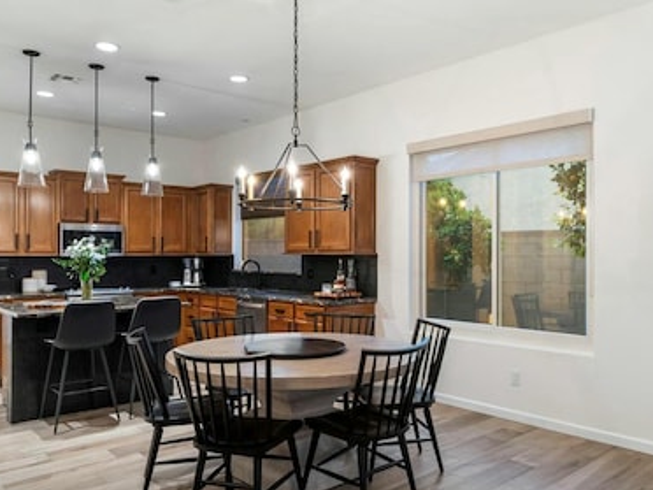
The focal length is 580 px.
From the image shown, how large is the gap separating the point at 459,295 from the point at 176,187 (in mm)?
4577

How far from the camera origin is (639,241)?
149 inches

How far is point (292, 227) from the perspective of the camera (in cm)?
633

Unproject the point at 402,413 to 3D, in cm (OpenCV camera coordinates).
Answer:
(41, 89, 306)

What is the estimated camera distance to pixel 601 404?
156 inches

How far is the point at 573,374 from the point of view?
13.6 ft

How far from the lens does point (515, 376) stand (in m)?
4.51

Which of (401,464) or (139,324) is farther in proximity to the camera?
(139,324)

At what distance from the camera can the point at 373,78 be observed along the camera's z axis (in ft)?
18.0

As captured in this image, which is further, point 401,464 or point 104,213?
point 104,213

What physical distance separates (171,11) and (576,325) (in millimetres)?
3669

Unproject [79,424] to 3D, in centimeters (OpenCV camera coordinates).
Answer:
(-192, 140, 468)

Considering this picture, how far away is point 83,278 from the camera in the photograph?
5.23 metres

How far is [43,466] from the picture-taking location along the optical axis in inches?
148

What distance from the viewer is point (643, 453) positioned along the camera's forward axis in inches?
146

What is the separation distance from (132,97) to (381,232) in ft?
9.85

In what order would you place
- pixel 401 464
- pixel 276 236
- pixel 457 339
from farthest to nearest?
pixel 276 236
pixel 457 339
pixel 401 464

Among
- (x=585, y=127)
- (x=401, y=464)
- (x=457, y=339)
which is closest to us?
(x=401, y=464)

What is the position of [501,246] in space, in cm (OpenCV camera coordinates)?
(147, 2, 482)

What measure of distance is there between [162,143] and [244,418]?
6113 millimetres

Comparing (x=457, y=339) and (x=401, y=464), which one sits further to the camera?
(x=457, y=339)

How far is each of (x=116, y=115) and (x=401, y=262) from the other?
13.0ft

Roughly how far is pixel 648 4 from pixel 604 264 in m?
1.74
